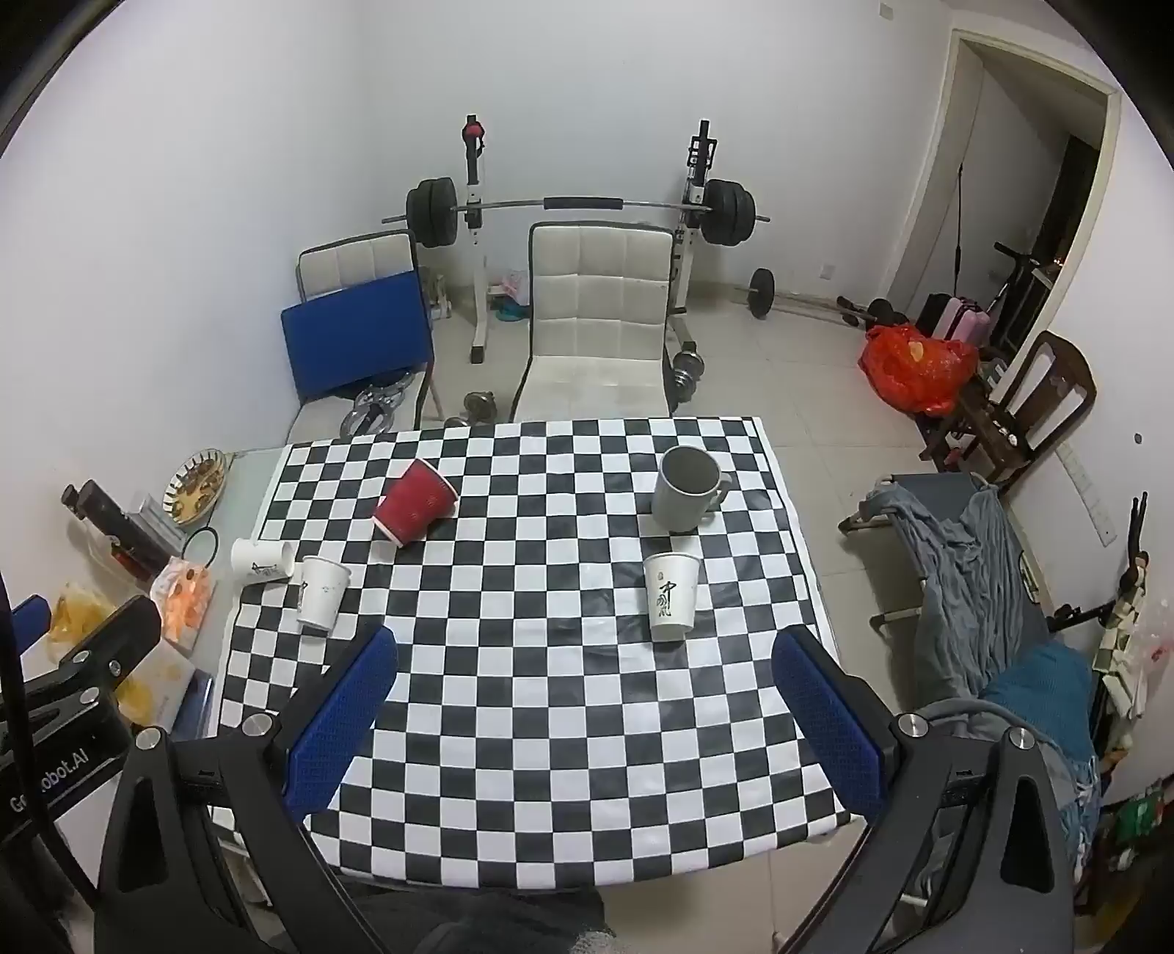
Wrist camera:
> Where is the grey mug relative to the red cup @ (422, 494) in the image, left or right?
right
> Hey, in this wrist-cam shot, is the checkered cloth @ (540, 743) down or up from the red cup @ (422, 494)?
down
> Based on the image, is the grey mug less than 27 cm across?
yes
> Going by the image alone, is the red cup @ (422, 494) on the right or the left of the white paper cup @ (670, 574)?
left
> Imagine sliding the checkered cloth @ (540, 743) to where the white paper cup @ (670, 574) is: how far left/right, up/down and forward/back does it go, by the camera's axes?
right: 15.6 cm; up: 19.5 cm; forward: 6.3 cm
